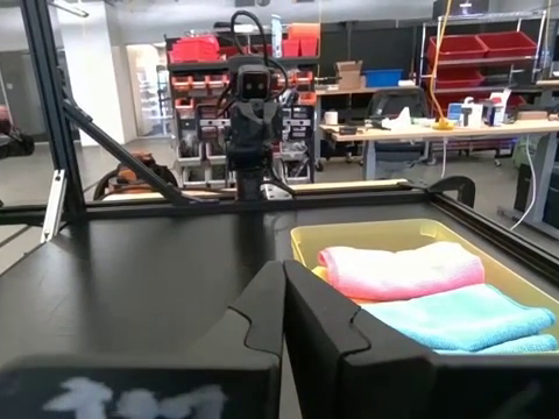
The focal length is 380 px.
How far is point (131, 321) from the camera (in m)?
0.415
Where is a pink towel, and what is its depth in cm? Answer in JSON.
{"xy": [377, 275], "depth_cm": 37.6}
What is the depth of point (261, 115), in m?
0.562
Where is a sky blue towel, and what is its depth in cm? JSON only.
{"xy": [466, 319], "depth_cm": 30.3}
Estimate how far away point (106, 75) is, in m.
4.171
